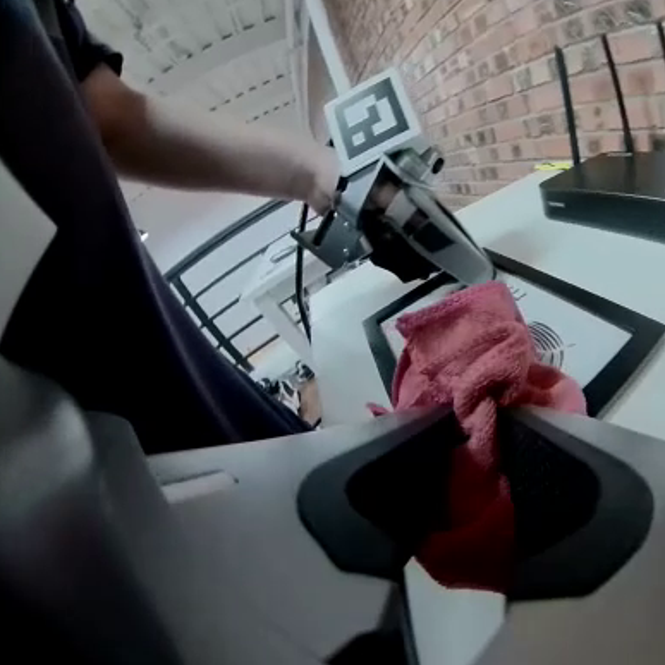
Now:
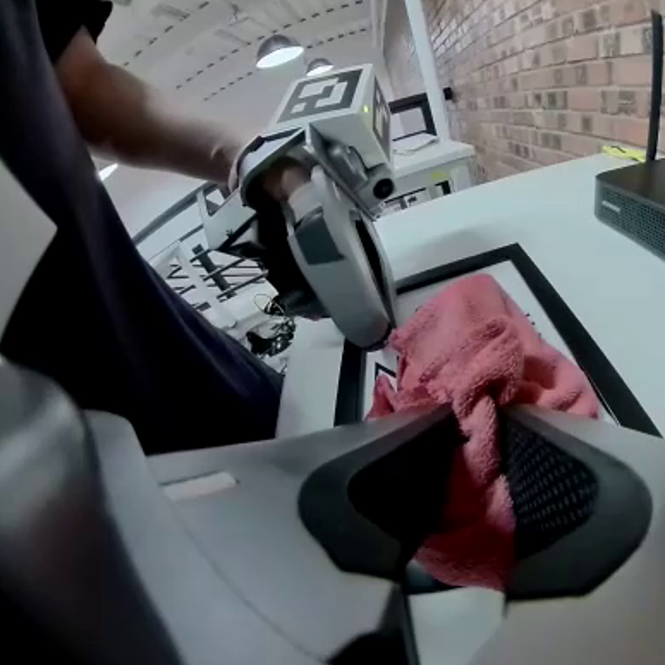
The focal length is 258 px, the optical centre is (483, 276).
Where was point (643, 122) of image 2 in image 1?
[563, 138]
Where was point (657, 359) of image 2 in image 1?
[628, 289]
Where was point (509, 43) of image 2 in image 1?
[433, 95]
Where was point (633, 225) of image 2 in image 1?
[577, 213]
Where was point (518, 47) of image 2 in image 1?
[442, 96]
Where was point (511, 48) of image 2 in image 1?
[436, 99]
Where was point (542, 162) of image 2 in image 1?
[483, 193]
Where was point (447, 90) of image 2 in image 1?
hidden
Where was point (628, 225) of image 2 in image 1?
[574, 214]
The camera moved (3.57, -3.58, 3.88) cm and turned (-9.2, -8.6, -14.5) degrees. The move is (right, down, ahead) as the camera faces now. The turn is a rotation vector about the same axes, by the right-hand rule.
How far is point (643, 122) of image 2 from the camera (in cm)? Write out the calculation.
In image 1: (563, 138)
Lens distortion: too large to triangulate
Estimated depth ≈ 42.3 cm
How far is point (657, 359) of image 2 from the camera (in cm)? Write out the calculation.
In image 1: (628, 289)
Lens distortion: too large to triangulate
Estimated depth ≈ 13.2 cm
